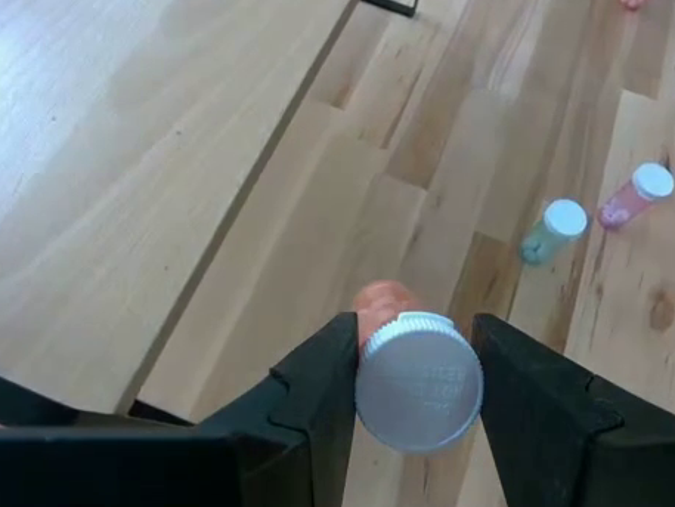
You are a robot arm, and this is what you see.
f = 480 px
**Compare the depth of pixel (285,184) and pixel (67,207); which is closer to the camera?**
Pixel (67,207)

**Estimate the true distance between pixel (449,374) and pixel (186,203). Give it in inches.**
Approx. 6 inches

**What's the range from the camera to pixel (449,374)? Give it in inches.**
Approx. 3 inches

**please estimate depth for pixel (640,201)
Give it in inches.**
Approx. 12 inches

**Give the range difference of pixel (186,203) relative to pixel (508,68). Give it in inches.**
Approx. -8 inches

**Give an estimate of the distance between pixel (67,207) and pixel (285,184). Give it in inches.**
Approx. 7 inches

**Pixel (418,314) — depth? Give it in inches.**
Approx. 4 inches

